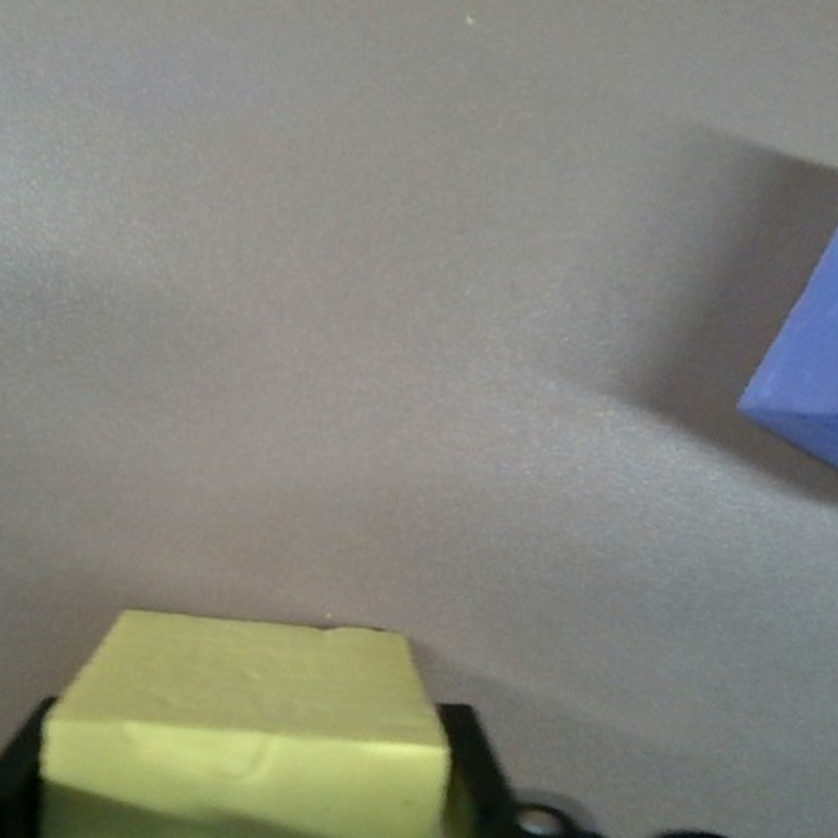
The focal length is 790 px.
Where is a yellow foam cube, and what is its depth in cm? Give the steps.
Pixel: (245, 771)
Edges: (43, 773), (443, 784)
Apparent size = √((443 − 43)² + (784 − 773)²) = 400 px
True size ≈ 6.2 cm
Distance from the camera = focal length × true size ÷ apparent size = 790 × 6.2 ÷ 400 = 12.2 cm
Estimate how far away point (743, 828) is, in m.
0.187
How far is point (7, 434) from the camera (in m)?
0.175
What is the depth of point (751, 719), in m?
0.184
